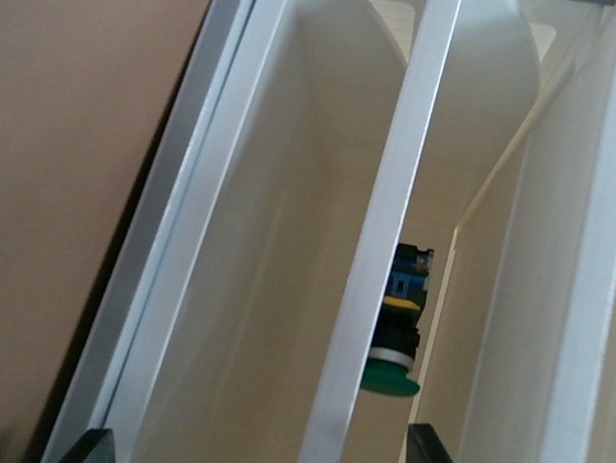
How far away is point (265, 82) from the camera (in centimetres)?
20.0

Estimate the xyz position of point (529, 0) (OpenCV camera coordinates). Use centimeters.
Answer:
(8.8, -9.1, 20.1)

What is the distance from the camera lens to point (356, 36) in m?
0.241

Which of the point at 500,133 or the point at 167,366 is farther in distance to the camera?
the point at 500,133

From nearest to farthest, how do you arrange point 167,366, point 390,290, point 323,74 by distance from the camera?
point 167,366 → point 390,290 → point 323,74

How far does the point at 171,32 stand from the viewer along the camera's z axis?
0.172m

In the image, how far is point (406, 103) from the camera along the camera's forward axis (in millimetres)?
160

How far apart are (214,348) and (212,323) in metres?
0.020

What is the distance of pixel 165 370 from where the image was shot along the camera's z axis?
0.560ft

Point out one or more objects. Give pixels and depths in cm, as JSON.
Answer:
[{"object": "green button", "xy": [389, 378], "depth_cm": 23.3}]

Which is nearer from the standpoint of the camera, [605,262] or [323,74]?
[605,262]

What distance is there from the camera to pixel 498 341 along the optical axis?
21.9 centimetres

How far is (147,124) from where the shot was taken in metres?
0.173

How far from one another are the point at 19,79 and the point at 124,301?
76mm

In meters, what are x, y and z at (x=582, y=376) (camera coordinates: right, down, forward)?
(0.080, 0.043, 0.145)

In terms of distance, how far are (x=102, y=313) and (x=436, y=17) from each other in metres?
0.149

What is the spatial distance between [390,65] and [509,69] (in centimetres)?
5.9

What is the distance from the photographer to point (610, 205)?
15.7 cm
